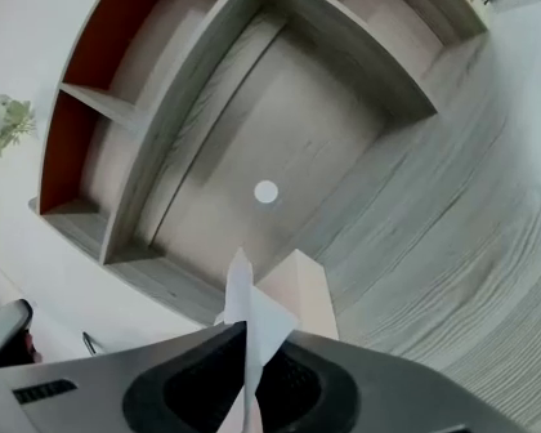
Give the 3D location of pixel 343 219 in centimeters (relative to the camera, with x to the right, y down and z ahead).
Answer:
(10.9, 0.4, 28.6)

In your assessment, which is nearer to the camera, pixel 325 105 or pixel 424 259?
pixel 424 259

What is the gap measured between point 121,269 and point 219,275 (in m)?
0.23

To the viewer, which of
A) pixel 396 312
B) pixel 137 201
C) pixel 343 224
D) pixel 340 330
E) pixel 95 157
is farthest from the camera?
pixel 95 157

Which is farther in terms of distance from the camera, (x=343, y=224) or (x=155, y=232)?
(x=155, y=232)

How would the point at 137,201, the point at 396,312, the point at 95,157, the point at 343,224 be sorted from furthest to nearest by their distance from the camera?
the point at 95,157, the point at 137,201, the point at 343,224, the point at 396,312

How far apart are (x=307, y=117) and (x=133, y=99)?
35.9 centimetres

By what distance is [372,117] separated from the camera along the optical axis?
1.094ft

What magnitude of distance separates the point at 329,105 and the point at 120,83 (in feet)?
1.41

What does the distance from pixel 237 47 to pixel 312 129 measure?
0.20 meters

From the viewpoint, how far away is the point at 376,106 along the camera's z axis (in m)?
0.33

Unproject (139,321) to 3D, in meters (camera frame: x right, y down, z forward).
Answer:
(-0.493, 0.404, 0.585)

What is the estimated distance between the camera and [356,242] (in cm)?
23.1

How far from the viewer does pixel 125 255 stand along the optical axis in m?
0.37

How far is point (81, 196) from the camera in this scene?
38.5cm

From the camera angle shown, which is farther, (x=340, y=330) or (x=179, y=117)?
(x=179, y=117)

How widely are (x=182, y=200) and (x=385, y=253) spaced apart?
37.3cm

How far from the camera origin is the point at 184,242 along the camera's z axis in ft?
1.41

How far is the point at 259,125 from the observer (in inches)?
13.28

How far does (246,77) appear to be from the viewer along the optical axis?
0.30 metres

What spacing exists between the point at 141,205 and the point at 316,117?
1.246ft

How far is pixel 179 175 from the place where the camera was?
1.163ft

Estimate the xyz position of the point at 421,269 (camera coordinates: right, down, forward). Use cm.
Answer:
(12.6, 4.2, 13.9)
